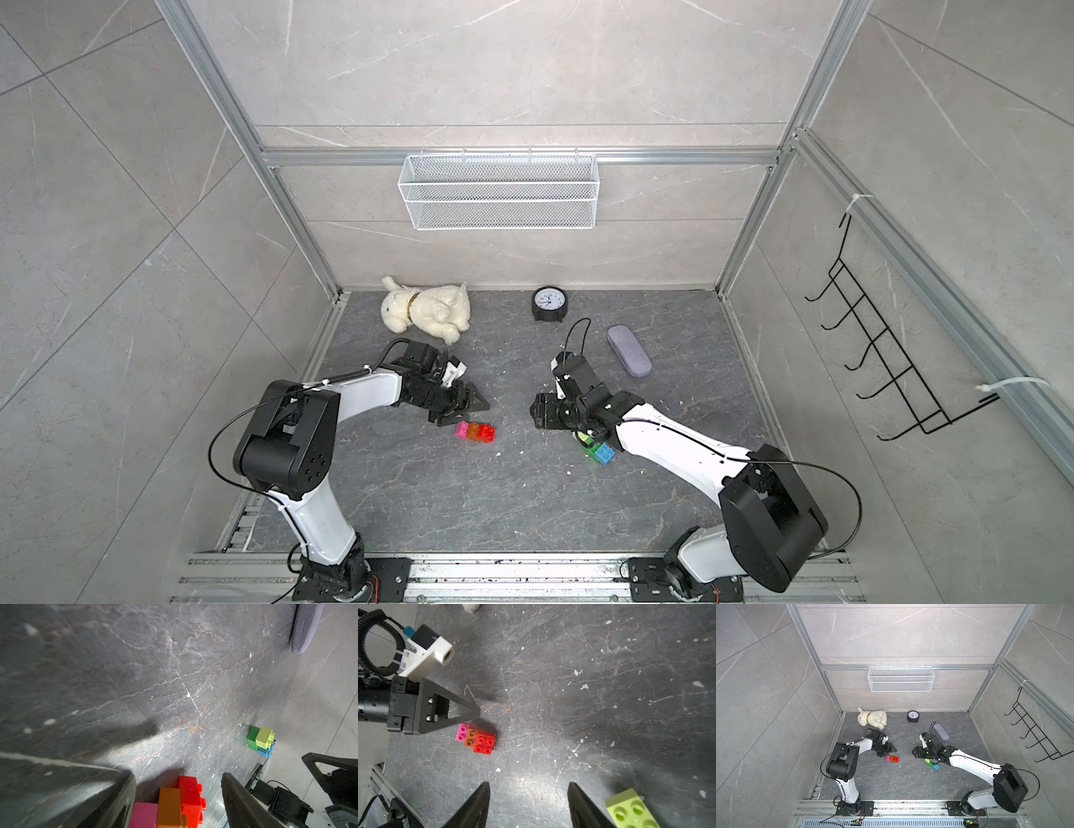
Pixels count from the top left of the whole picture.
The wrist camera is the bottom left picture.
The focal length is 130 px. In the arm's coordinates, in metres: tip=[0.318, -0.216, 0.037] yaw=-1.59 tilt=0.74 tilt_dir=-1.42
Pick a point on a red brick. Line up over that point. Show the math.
Red brick: at (191, 798)
Spot straight below the gripper: (160, 764)
Gap right in the picture ≈ 0.016 m
Gap up in the picture ≈ -0.030 m
Picture right, in the arm's axes = (cos(yaw), sin(yaw)) = (cos(-1.59), sin(-1.59)) = (-0.019, -1.000)
Picture up, in the arm's axes = (-sin(yaw), cos(yaw)) = (1.000, -0.019)
Move = gap right × picture right + gap up × picture up = 0.016 × (-0.019, -1.000) + (-0.030) × (1.000, -0.019) = (-0.030, -0.015) m
Goal = tip + move = (0.318, -0.216) + (-0.030, -0.015) = (0.288, -0.231) m
Distance to move = √((-0.030)² + (-0.015)²) = 0.034 m
Lined up before moving (within 0.02 m)? 0.034 ≥ 0.02, so no
